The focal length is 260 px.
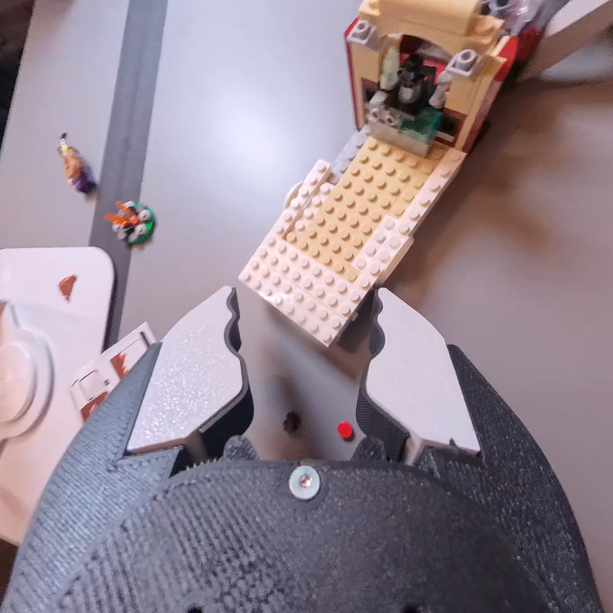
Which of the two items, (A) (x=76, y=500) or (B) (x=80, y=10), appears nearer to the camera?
(A) (x=76, y=500)

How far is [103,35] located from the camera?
0.24 meters

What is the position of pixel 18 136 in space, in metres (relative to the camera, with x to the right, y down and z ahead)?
(-0.290, -0.171, 0.259)

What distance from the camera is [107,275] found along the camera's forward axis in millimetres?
199

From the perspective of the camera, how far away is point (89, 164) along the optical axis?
8.88 inches

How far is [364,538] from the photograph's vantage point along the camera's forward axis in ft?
0.14

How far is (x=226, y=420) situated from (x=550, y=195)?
178mm

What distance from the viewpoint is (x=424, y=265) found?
14.1 cm

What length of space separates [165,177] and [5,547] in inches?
12.22

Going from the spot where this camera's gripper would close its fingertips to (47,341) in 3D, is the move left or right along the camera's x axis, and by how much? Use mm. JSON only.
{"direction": "left", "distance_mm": 208}

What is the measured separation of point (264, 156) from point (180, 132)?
0.08 m

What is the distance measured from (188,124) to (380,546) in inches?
10.29

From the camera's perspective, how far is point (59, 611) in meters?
0.04

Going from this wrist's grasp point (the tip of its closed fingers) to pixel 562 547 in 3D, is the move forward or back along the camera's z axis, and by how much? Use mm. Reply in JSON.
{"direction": "back", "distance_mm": 99}

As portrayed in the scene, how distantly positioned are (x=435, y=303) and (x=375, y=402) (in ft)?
0.29

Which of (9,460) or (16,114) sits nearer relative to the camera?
(9,460)

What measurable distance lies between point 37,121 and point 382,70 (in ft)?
1.12

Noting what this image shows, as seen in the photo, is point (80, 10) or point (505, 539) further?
point (80, 10)

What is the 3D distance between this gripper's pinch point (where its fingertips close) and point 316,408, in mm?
68

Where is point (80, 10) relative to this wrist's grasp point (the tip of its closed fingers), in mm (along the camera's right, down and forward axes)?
(-225, -286, 112)

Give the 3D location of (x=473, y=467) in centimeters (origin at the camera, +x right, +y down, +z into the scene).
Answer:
(3.6, 3.5, 5.6)

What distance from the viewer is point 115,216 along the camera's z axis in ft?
0.62

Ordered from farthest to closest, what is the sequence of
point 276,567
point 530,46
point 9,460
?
1. point 9,460
2. point 530,46
3. point 276,567

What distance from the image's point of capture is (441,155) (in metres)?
0.12

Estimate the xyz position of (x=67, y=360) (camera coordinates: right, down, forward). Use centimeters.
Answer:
(-18.5, 4.2, 19.9)

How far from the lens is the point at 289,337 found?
0.16 metres

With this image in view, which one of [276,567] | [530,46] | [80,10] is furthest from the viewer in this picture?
[80,10]
